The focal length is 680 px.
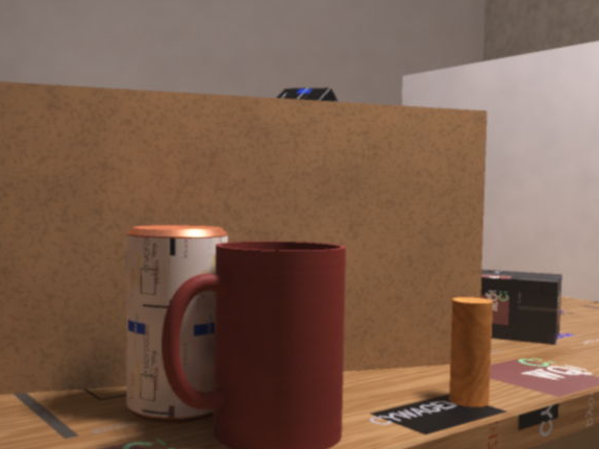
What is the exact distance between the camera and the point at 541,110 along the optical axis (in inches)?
41.82

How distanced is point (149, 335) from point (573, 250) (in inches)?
30.82

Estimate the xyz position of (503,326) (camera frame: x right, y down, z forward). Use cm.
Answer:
(20.9, 10.5, 70.7)

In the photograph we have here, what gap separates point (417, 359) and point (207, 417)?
0.722 feet

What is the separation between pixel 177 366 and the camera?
36.9 cm

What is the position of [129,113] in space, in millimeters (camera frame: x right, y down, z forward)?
(-124, -82, 492)

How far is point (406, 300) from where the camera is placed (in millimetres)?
579

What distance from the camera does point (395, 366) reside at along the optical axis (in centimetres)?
57.8

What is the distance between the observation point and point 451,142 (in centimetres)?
58.6

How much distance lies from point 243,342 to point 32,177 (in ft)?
0.683

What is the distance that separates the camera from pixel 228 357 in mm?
383

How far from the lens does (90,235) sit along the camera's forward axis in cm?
48.6

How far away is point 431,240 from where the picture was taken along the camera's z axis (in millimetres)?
584

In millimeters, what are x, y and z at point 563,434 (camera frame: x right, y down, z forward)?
(192, 154, 505)

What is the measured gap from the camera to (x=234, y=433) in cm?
38.1
